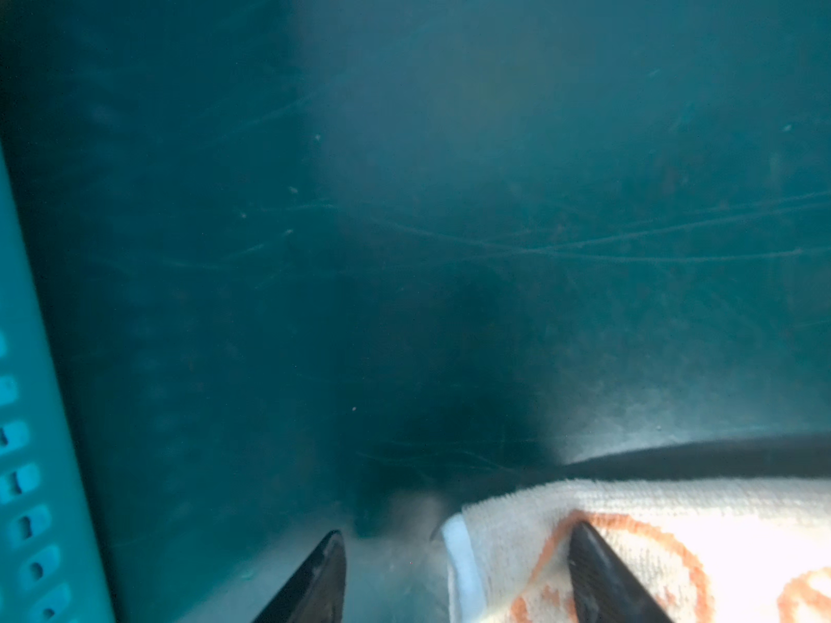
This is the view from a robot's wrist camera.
How far must I translate sideways so my jaws align with the cloth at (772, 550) (cm)? A rough figure will do. Answer: right: 8
how far should the hand go to the side and up or down to be in front of the teal basket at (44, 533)
Report lengths in cm. A rough figure will do. Answer: left: 11 and up: 1
